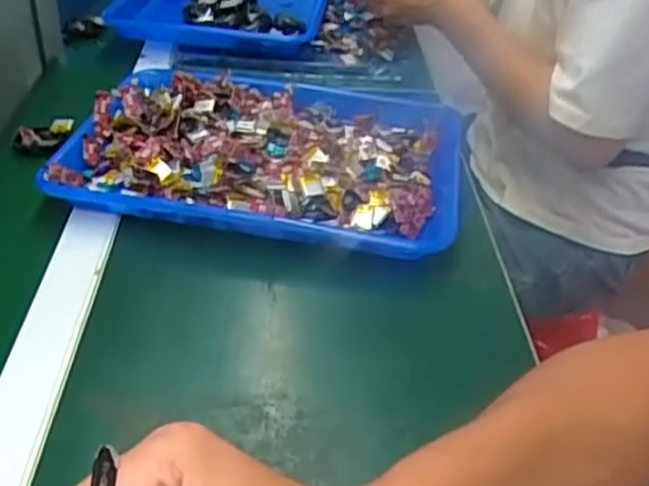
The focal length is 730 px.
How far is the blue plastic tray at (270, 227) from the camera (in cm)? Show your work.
Opposite edges: (38, 170), (457, 232)
Actual span ≈ 38.5 cm
Span in the image = √((457 - 38)² + (232 - 170)²) = 424 px
Distance = focal length × actual span / span in the image = 730 × 38.5 / 424 = 66.3 cm
